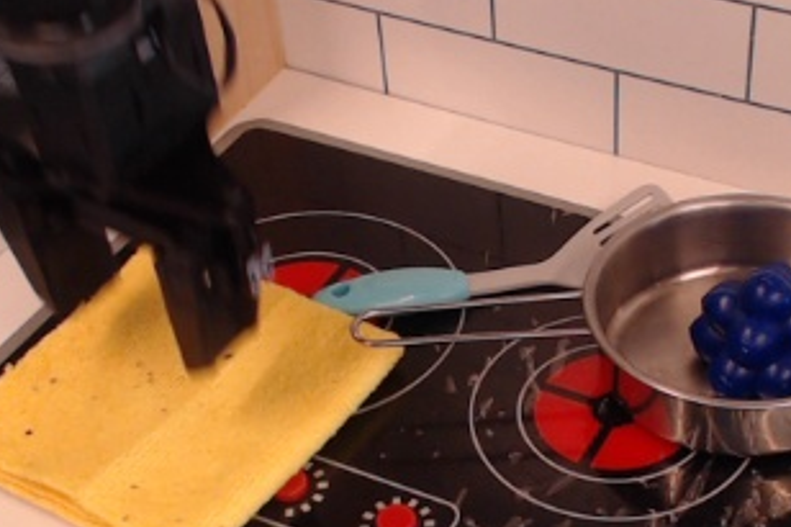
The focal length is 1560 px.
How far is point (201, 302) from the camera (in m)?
0.435
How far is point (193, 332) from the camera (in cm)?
45.0
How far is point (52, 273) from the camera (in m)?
0.478
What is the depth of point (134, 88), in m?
0.416
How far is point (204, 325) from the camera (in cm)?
44.3
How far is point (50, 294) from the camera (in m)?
0.482
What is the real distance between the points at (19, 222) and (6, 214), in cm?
0.5
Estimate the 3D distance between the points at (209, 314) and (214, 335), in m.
0.010
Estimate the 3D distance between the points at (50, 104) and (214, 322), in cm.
7.3
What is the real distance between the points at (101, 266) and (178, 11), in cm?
10.7
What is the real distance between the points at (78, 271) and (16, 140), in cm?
5.9
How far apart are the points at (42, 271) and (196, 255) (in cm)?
7.5
